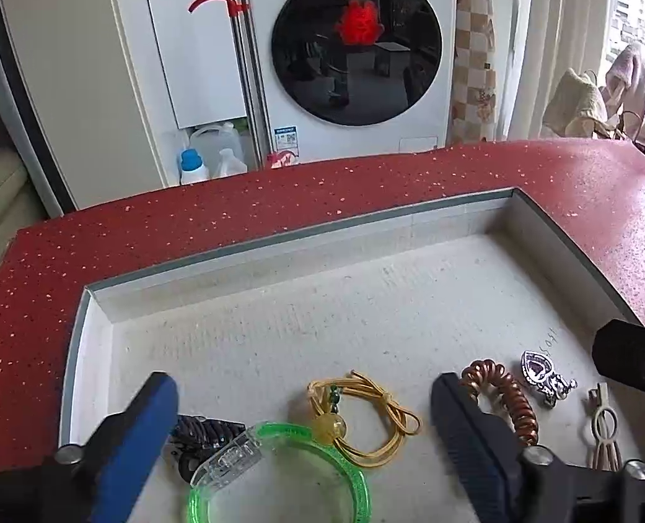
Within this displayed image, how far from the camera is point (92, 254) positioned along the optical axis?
0.901ft

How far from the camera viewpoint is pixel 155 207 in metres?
0.311

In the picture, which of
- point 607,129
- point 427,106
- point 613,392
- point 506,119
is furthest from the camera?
point 506,119

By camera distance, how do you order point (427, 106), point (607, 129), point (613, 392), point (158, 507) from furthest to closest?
point (427, 106)
point (607, 129)
point (613, 392)
point (158, 507)

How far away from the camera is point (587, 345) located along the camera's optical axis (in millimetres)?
183

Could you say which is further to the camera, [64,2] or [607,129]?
[607,129]

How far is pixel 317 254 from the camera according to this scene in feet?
0.751

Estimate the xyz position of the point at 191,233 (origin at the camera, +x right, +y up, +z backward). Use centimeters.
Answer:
(-10.1, 2.3, -28.4)

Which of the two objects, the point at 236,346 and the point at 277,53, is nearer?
the point at 236,346

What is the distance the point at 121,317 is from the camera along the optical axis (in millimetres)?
213

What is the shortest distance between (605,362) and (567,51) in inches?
43.58

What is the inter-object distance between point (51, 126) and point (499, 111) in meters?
1.399

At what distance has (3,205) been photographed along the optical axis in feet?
2.043

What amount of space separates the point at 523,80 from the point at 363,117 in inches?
21.05

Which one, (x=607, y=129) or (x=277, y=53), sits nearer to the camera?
(x=607, y=129)

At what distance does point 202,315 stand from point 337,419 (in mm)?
112

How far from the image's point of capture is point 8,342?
0.692 ft

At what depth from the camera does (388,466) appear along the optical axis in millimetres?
150

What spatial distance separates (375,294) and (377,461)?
0.328ft

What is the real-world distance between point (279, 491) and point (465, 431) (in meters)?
0.100

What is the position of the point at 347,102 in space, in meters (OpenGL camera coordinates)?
(0.078, 0.477, -1.076)

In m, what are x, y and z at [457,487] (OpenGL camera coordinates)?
(0.061, -0.098, -0.140)

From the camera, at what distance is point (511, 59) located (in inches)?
45.81
